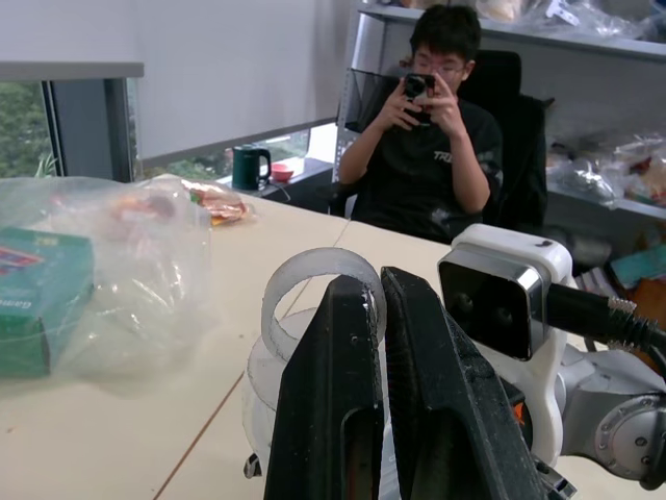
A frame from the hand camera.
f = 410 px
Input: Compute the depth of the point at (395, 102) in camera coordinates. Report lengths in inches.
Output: about 41.3 inches
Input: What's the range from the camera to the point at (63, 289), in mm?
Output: about 341 millimeters
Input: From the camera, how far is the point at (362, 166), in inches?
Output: about 47.2 inches
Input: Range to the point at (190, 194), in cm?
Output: about 64.4 centimeters
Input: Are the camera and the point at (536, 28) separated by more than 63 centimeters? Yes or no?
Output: yes
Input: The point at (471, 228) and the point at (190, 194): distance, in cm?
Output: about 54.9 centimeters
